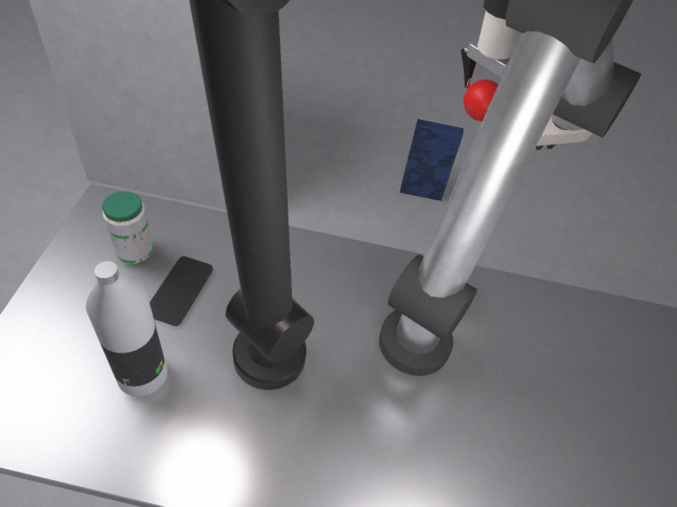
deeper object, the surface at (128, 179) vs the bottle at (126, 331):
The surface at (128, 179).
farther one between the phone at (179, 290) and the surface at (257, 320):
The phone at (179, 290).
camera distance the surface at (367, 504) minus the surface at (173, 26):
-94.4 cm.
